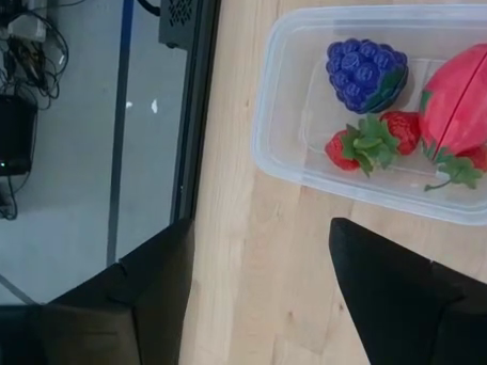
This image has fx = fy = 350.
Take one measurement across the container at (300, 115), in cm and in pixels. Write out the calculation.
True span ≈ 12.2 cm
Opposite edges: (389, 207), (426, 5)
Span in the image = √((426 − 389)² + (207 − 5)²) = 205 px
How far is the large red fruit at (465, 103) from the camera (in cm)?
21.0
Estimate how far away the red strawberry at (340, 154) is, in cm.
26.3
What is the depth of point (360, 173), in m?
0.28
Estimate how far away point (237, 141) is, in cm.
34.0
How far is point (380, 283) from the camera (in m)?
0.08
